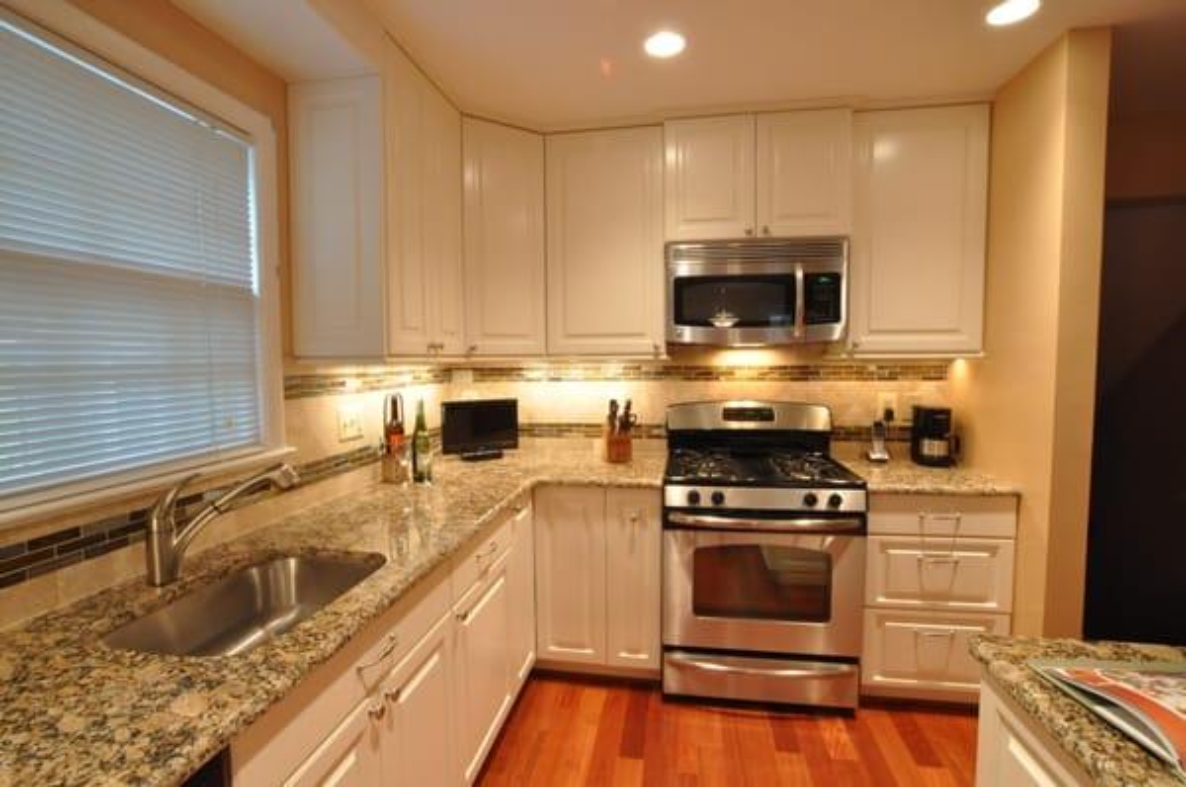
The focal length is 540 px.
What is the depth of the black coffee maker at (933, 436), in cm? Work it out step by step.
Edge pixels: (933, 405), (933, 467)
Real size ≈ 26.8 cm
Apparent size = 467 - 405 = 62 px
Distance = focal length × real size / apparent size = 540 × 26.8 / 62 = 233.4 cm
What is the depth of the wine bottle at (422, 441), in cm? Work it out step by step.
Edge pixels: (420, 399), (422, 483)
Real size ≈ 32.7 cm
Apparent size = √((422 - 420)² + (483 - 399)²) = 84 px
Distance = focal length × real size / apparent size = 540 × 32.7 / 84 = 210.2 cm
